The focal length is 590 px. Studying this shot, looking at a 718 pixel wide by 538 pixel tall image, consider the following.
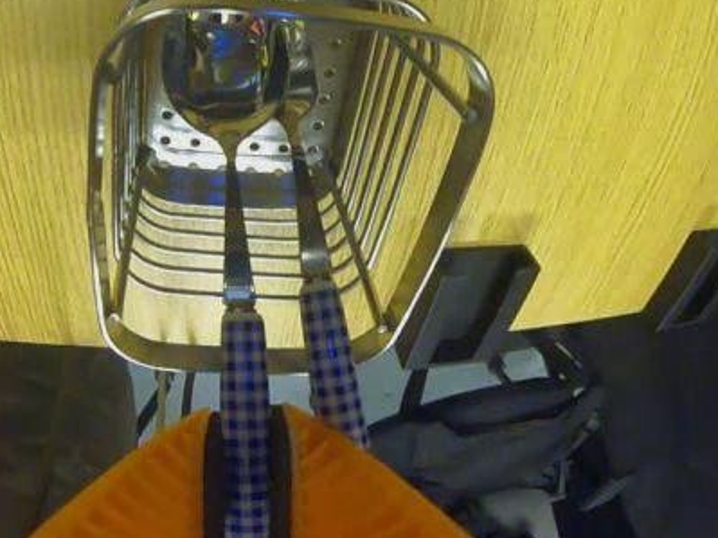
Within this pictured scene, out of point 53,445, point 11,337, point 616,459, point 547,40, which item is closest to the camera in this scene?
point 547,40

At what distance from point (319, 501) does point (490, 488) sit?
3.778ft

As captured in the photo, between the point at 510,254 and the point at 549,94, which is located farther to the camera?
the point at 510,254

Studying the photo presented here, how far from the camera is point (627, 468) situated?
92.7 cm

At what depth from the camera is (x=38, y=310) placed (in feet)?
0.919

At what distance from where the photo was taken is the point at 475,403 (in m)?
1.090

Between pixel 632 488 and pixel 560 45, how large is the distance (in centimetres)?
97.5

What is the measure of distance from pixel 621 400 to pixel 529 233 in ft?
2.564

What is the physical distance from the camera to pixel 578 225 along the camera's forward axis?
0.303 metres

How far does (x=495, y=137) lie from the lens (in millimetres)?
251

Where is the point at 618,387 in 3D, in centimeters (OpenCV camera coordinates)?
(44.9, 24.4, 93.4)

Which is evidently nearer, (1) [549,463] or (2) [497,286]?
(2) [497,286]

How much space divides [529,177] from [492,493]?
3.458 feet

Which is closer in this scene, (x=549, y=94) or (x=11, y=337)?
(x=549, y=94)

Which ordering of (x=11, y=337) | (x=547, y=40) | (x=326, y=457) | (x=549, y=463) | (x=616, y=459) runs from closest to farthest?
(x=326, y=457) < (x=547, y=40) < (x=11, y=337) < (x=616, y=459) < (x=549, y=463)

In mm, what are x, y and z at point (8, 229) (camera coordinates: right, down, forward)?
(-162, -17, 239)

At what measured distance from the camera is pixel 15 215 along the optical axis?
9.23 inches

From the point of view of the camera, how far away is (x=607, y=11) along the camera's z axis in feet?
0.697

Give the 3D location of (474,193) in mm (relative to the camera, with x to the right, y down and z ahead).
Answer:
(55, -39, 272)

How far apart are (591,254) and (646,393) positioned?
0.632 meters

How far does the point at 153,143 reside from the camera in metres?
0.203

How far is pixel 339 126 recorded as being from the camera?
8.75 inches

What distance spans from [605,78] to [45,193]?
257 millimetres
